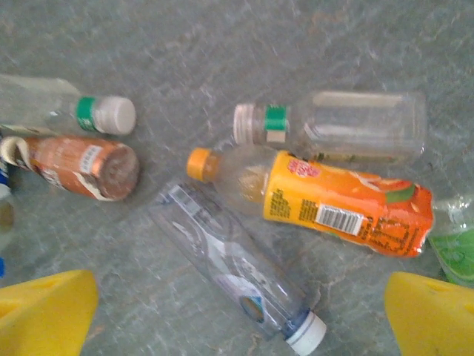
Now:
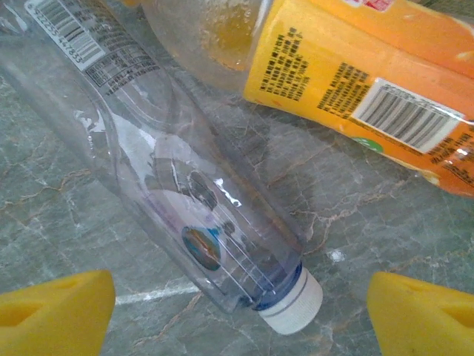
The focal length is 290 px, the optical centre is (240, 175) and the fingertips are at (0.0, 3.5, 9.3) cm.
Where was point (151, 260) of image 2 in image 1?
[221, 323]
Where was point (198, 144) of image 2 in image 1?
[244, 245]
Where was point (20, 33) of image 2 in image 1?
[166, 204]
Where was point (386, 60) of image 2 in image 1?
[322, 196]
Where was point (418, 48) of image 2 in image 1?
[335, 189]
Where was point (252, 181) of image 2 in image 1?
[277, 264]
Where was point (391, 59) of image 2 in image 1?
[324, 195]
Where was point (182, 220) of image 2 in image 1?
[238, 293]
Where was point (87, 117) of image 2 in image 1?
[193, 236]
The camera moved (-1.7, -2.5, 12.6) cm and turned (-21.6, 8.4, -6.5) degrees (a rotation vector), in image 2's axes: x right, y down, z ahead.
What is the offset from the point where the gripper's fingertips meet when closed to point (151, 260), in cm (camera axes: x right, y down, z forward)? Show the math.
Match in image 1: (221, 323)
Lens distortion: small
Without the rotation = (221, 323) rotated by (21.6, -8.4, 6.5) degrees = (172, 199)
Shift in y = 199 - 260 = -61 px
Pixels from centre = 199 - 175 = 24 px
Depth = (focal length * move down - pixels from centre * move ahead) / shift = (290 * (-2.5) - 24 * 12.6) / (-61) = (-725 - 302.4) / (-61) = -1027.4 / (-61) = 16.8 cm
Right of the camera = (x - centre x) * depth / focal length = (151 - 240) * 16.8 / 290 = -5.2 cm
Down from the camera = (y - centre y) * depth / focal length = (260 - 175) * 16.8 / 290 = 4.9 cm
Offset = (right, down, depth) - fingertips = (-5.2, 4.9, 16.8) - (0.0, 3.5, 9.3) = (-5.2, 1.4, 7.5) cm
If I closed now, would that point be between the fingertips? no
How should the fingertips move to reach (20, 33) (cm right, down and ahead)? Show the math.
Match in image 1: (166, 204)
Lens distortion: small
Without the rotation = (166, 204) rotated by (21.6, -8.4, 6.5) degrees = (118, 79)
Shift in x = 118 - 20 = 98 px
Pixels from centre = 118 - 240 = -122 px
Depth = (focal length * move right - pixels from centre * move ahead) / shift = (290 * (-1.7) - (-122) * 12.6) / 98 = (-493 - (-1537.2)) / 98 = 1044.2 / 98 = 10.7 cm
Right of the camera = (x - centre x) * depth / focal length = (20 - 240) * 10.7 / 290 = -8.1 cm
Down from the camera = (y - centre y) * depth / focal length = (33 - 175) * 10.7 / 290 = -5.2 cm
Offset = (right, down, depth) - fingertips = (-8.1, -5.2, 10.7) - (0.0, 3.5, 9.3) = (-8.1, -8.7, 1.4) cm
If I closed now, would that point be between the fingertips? no
